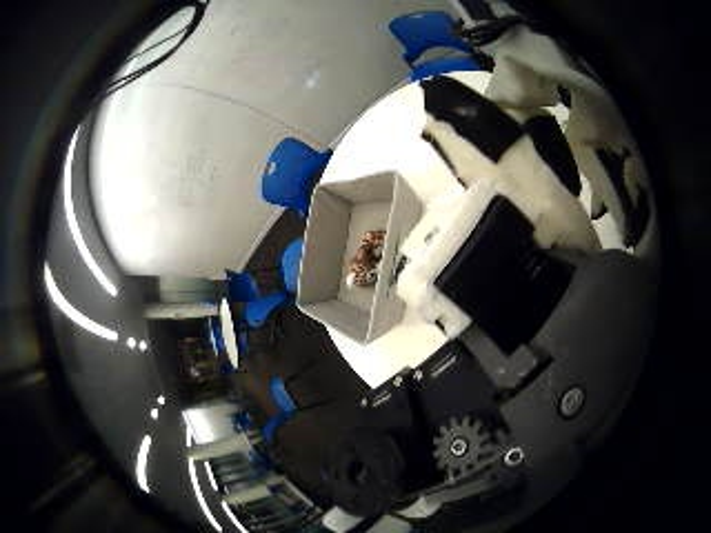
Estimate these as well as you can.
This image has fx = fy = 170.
Prompt: Depth to the point at (243,294), please. Measure in m. No need to be exact. Digits only.
Response: 1.6

Prompt: What margin of depth does the point at (247,376) have over the point at (201,234) in m? No need to be exact. Digits only.
Response: 1.4

Prompt: Which is at less depth: the point at (309,343) or the point at (283,352)?
Response: point at (309,343)

Prompt: The point at (298,223) is how far from the camera in m? No need to be exact. Digits only.
Response: 2.1

Prompt: Depth estimate for the point at (272,387), please. Measure in m. No need to be exact. Digits only.
Response: 1.6

